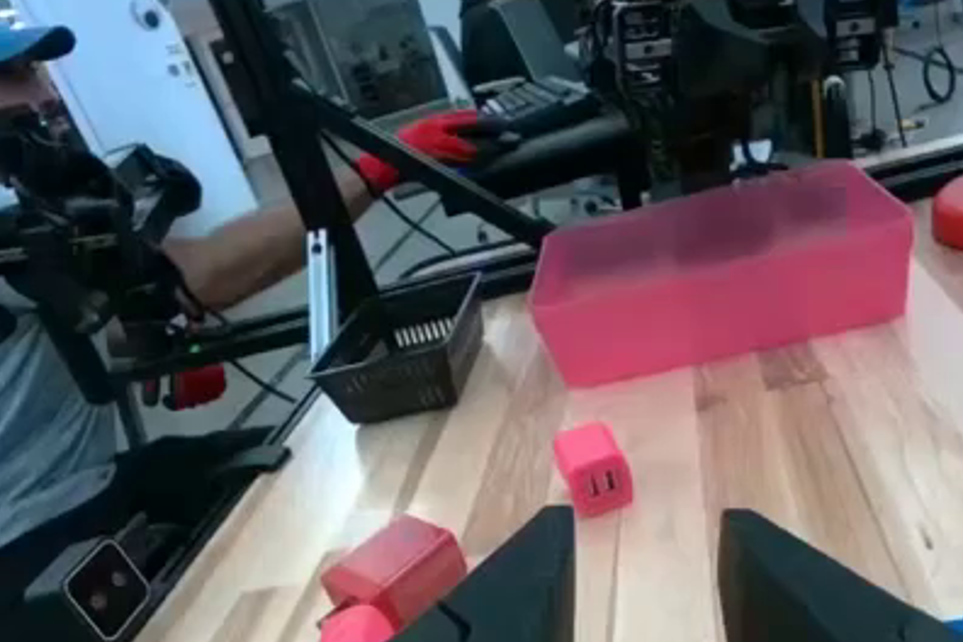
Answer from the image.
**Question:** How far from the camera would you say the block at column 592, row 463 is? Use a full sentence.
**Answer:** Looking through the camera, the block at column 592, row 463 is about 40.4 cm away.

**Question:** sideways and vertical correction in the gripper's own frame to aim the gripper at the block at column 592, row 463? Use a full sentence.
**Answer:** The alignment correction needed for the block at column 592, row 463 in the gripper's frame is 0.1 cm to the left and 11.4 cm down.

